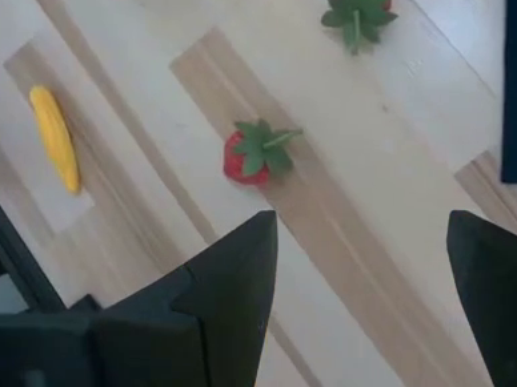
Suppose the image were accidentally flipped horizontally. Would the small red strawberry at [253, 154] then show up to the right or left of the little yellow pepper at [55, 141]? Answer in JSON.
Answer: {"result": "left"}
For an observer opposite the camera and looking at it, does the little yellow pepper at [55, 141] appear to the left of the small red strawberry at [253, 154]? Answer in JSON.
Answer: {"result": "no"}
